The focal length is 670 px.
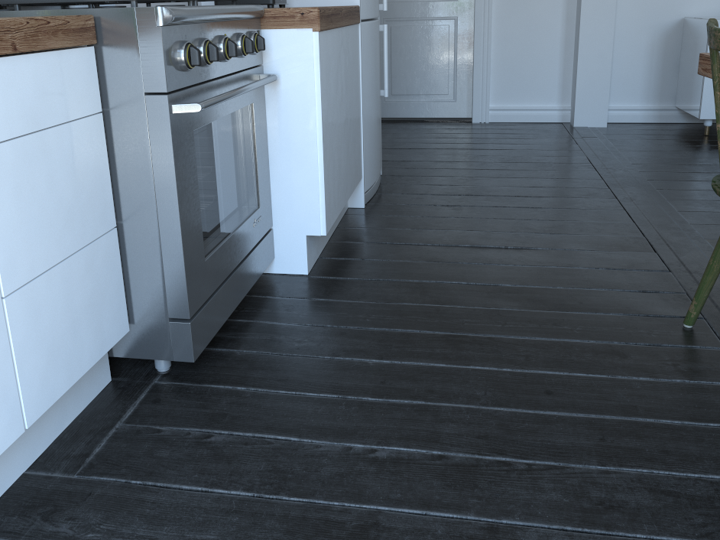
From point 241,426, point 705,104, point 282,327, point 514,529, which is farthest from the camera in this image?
point 705,104

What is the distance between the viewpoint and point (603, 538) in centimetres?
121

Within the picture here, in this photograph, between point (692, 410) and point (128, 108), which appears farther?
point (692, 410)

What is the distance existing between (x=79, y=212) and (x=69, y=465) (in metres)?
0.51

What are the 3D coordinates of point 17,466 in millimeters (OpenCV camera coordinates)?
(-675, 383, 1369)

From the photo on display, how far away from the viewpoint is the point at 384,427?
4.96 ft

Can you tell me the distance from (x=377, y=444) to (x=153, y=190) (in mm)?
740

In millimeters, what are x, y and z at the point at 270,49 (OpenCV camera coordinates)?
(-281, -686, 2035)

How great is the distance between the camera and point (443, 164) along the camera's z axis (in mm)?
3764

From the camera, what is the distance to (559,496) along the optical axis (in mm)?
1306

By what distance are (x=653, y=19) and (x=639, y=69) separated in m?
0.35

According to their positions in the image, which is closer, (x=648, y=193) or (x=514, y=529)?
(x=514, y=529)

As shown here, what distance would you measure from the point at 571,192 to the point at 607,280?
106cm

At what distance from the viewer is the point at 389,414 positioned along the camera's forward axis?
155 cm

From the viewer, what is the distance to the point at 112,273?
1540 millimetres

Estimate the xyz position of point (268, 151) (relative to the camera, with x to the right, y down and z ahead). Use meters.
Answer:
(-0.30, -0.38, 2.16)

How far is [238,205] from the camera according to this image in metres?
1.92

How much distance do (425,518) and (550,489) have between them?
251 mm

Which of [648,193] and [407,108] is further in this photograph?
[407,108]

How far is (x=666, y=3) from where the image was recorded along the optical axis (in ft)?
14.7

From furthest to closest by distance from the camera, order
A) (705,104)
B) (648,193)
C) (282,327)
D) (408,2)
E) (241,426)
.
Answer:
(408,2)
(705,104)
(648,193)
(282,327)
(241,426)

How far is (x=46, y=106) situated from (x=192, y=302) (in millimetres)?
575

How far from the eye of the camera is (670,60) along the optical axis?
15.1ft
